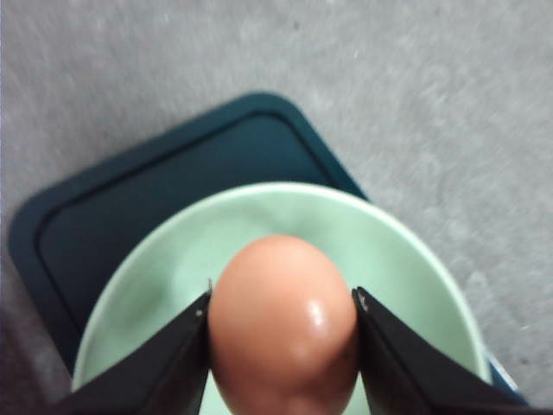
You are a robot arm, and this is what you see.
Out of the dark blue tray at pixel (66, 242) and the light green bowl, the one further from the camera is the dark blue tray.
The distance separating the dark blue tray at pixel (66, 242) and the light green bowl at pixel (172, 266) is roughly 0.072 meters.
